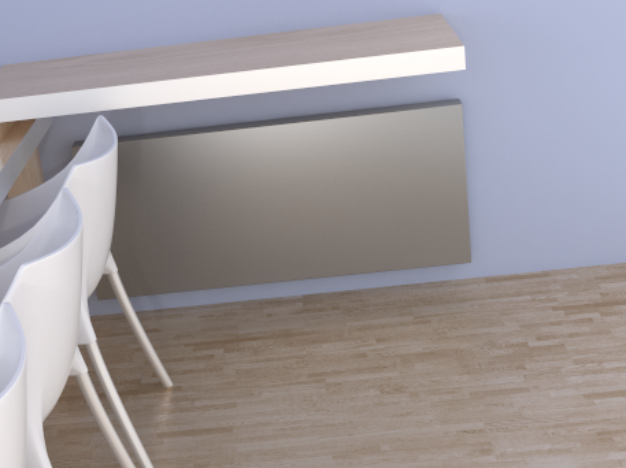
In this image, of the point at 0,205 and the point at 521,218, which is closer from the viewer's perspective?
the point at 0,205

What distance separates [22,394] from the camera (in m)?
1.77

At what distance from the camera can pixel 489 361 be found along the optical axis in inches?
130

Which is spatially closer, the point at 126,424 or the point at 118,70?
the point at 126,424

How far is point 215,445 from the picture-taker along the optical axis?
119 inches

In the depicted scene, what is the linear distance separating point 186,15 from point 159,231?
66 cm

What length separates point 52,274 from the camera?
86.1 inches

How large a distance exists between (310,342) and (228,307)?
15.9 inches

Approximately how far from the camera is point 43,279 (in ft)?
7.08

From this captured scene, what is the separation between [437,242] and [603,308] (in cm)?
52

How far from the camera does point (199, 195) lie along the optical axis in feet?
12.0

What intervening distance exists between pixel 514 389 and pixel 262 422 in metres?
0.65

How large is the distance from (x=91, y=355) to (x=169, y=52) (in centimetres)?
104

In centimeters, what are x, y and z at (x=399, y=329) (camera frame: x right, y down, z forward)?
(25, 28, 356)

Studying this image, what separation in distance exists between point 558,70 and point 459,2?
14.2 inches

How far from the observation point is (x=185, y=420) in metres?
3.16

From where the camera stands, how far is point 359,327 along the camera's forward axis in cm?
359

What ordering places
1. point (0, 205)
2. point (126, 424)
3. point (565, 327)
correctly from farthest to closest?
1. point (565, 327)
2. point (0, 205)
3. point (126, 424)

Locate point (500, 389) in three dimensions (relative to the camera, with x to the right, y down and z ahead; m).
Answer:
(0.48, 0.40, 3.17)

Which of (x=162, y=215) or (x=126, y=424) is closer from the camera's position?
(x=126, y=424)

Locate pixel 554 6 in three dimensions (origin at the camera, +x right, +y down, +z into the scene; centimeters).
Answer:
(69, -66, 357)

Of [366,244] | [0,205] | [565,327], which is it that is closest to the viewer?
[0,205]

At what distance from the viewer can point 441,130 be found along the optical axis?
3.60m
